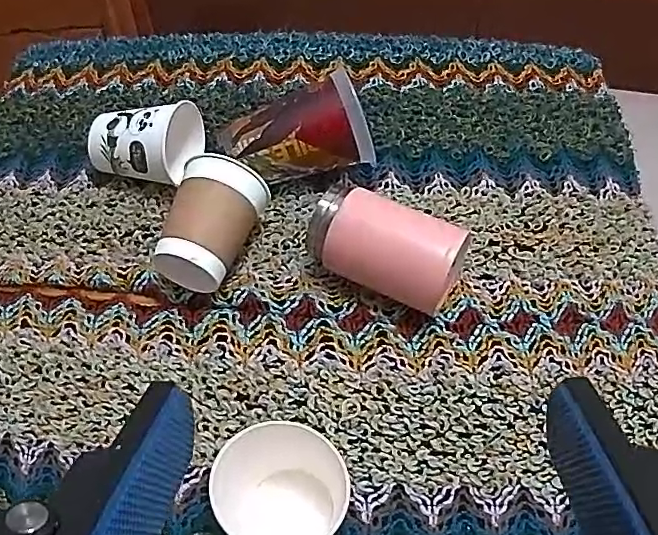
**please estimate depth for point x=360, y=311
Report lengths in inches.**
Approximately 17.7 inches.

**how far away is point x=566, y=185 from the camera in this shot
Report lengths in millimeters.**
It's roughly 511 millimeters from the lens.

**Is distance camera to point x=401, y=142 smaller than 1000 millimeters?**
Yes

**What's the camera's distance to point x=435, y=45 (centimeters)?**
62.0 centimeters from the camera.

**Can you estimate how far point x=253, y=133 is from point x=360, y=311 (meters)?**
Around 0.162 meters.

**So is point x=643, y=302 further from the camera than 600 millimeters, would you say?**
No

